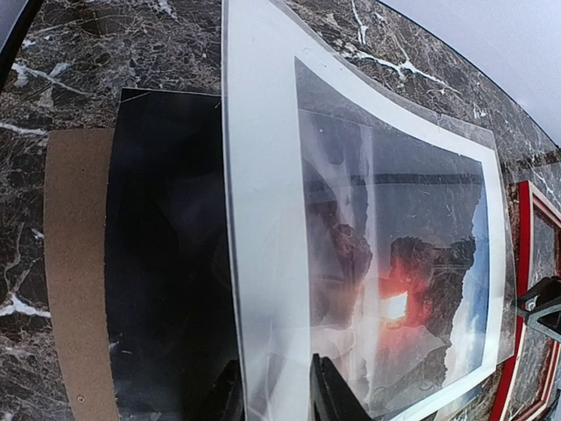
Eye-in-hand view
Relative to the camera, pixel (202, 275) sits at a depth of 17.2 centimeters.
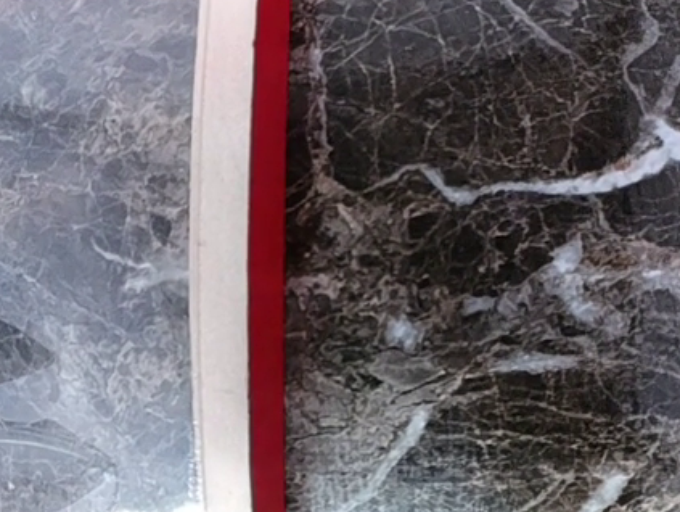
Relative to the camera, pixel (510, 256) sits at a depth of 12.5 centimeters.
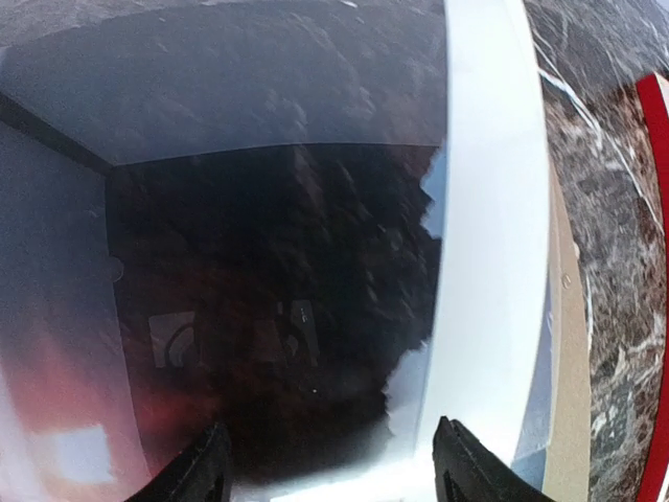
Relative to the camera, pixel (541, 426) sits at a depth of 12.2 centimeters.
